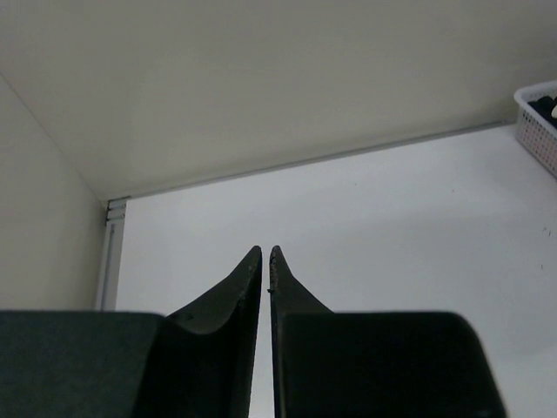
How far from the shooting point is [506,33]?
2.177 feet

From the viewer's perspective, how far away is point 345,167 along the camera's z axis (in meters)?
0.773

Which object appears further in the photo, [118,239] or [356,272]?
[118,239]

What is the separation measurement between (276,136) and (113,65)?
0.335 metres

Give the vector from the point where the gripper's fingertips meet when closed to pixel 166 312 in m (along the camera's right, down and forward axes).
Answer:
(-0.189, 0.157, 0.444)

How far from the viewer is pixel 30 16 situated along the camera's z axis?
0.479 meters

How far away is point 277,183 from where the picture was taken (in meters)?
0.761

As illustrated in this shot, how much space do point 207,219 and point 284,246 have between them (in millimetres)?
175

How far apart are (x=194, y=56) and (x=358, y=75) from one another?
1.025ft

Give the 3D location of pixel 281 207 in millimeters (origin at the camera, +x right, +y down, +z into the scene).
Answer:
(6, -10, 717)

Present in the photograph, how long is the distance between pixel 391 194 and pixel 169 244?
1.529 ft

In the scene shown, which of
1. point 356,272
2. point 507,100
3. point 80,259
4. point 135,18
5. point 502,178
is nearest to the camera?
point 135,18

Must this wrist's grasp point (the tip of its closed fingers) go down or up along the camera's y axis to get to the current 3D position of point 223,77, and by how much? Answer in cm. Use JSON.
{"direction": "up", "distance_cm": 25.9}

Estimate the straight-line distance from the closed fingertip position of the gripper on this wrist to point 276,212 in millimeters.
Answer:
562

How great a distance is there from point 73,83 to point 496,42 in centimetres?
79.3

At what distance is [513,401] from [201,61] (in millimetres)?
701

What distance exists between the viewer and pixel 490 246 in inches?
24.42

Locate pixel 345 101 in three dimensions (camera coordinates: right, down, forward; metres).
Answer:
(0.140, -0.231, 0.710)

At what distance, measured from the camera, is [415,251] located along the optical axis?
0.627 metres

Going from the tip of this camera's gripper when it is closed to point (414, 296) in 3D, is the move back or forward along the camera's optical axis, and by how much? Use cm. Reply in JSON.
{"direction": "forward", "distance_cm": 42.4}

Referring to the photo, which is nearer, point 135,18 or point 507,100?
point 135,18

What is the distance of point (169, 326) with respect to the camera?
0.035 meters

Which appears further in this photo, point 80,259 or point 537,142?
point 537,142

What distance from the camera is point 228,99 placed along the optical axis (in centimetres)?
64.9

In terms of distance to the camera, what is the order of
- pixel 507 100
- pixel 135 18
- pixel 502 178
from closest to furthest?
pixel 135 18, pixel 502 178, pixel 507 100

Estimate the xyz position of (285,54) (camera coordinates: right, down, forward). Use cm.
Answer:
(1.1, -27.9, 60.2)

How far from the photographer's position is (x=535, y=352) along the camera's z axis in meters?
0.505
